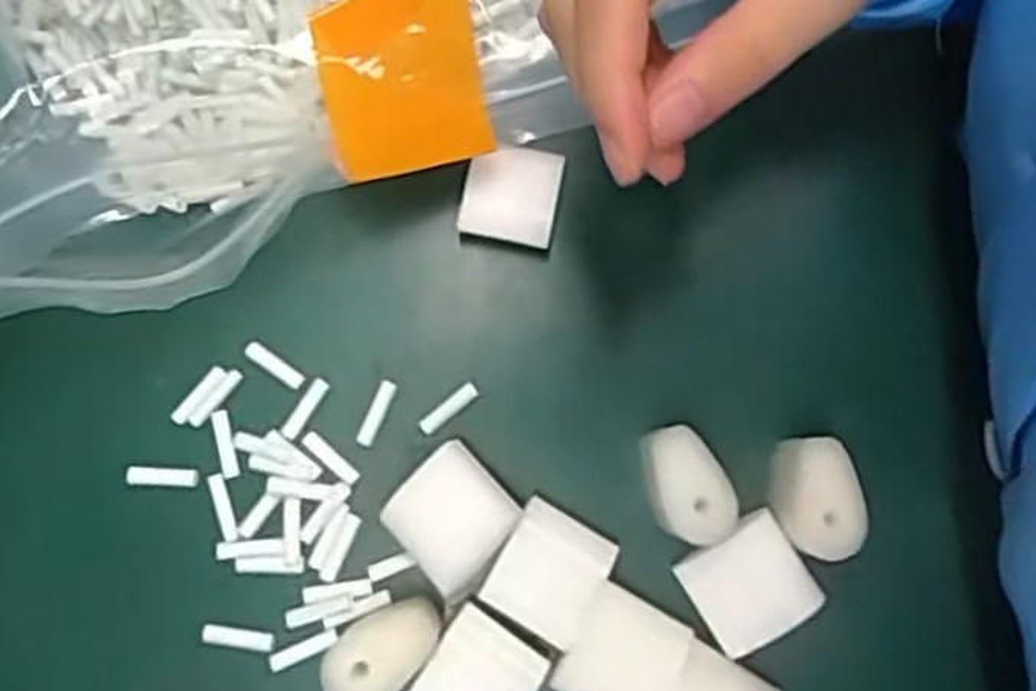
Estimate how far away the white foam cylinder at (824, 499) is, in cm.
32.8
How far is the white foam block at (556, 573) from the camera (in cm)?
32.9
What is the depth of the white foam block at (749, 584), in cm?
32.6
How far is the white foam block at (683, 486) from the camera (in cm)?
33.2
